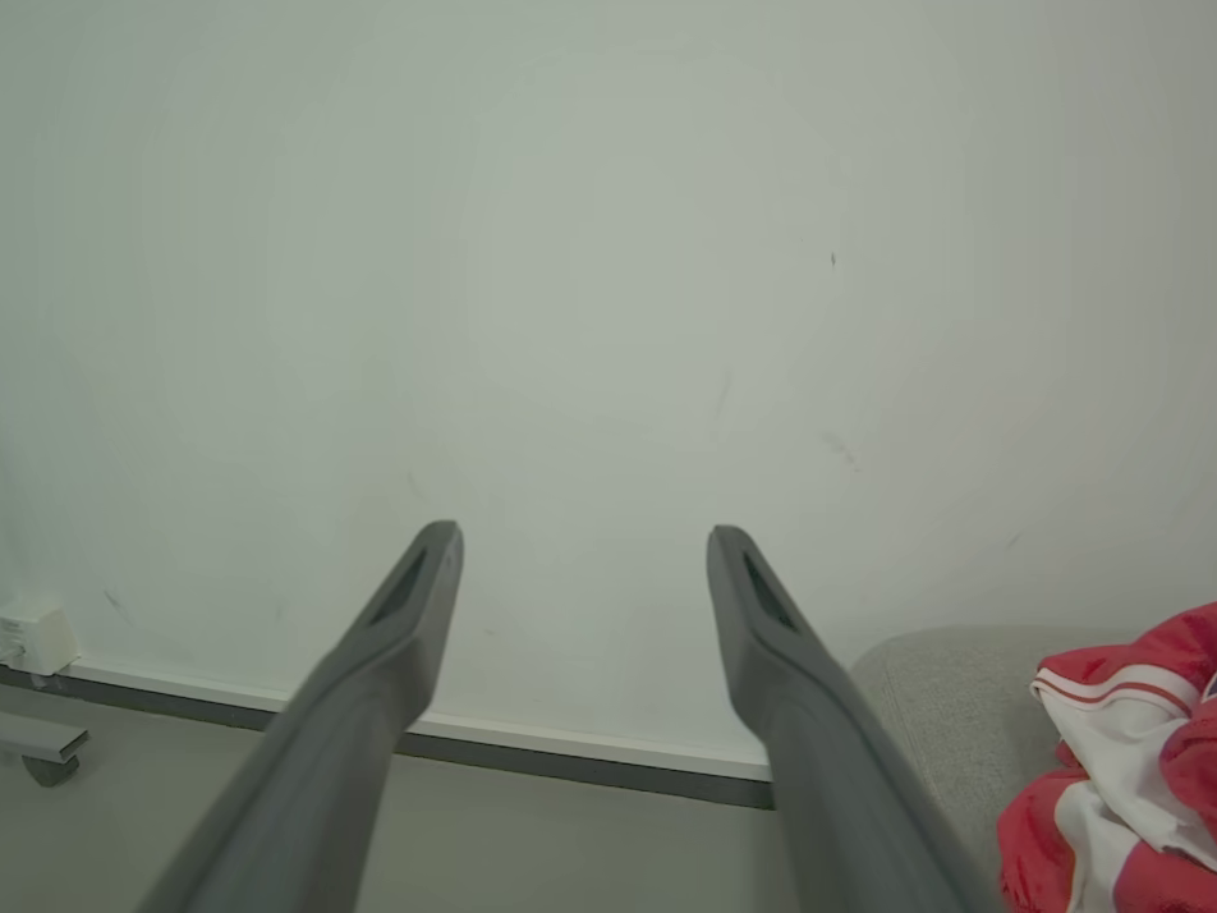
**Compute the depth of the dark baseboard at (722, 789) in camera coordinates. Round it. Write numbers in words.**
Seventy-one centimetres.

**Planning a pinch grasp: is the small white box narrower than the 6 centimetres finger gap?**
No.

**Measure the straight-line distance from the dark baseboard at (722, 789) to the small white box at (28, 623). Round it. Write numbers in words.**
Ninety-three centimetres.

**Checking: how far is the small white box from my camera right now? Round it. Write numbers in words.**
Eighty-two centimetres.

